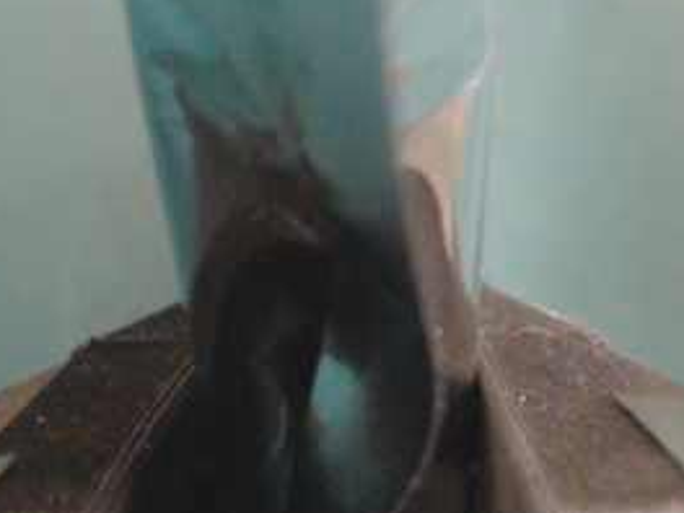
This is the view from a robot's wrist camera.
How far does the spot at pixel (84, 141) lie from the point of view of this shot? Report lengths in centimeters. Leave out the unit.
19.4
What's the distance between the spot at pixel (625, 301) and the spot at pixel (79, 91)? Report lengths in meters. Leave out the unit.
0.069
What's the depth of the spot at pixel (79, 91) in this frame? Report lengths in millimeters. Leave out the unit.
197
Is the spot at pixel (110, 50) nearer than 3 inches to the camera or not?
No
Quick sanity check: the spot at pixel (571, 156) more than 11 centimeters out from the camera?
Yes
